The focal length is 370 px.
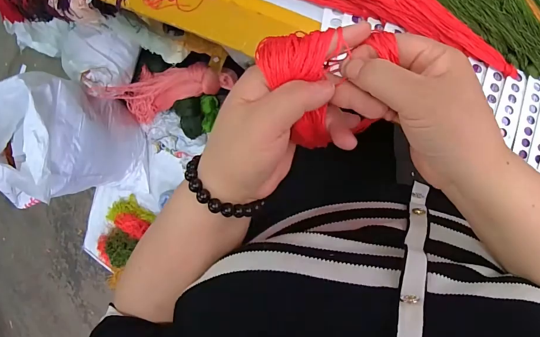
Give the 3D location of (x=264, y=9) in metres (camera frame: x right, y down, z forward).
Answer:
(-0.016, -0.181, 0.395)

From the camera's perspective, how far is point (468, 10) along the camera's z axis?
0.310 metres

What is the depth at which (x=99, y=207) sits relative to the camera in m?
1.210

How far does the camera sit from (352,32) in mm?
233

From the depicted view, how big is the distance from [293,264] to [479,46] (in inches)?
11.08

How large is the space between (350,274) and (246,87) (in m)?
0.141

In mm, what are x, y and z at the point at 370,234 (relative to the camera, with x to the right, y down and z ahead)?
(78, 52, 276)

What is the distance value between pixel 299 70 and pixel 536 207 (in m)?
0.180

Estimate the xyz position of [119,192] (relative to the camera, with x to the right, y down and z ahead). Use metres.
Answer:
(-0.522, 0.069, 1.171)

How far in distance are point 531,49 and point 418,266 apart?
272 mm

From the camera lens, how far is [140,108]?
1.010 meters

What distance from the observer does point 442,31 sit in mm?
320

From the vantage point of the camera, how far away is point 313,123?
0.847ft

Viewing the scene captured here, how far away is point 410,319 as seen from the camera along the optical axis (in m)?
0.193

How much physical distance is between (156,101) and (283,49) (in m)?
0.855

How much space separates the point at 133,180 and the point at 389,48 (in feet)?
3.549

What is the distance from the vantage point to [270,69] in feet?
0.759

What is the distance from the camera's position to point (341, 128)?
0.812 feet
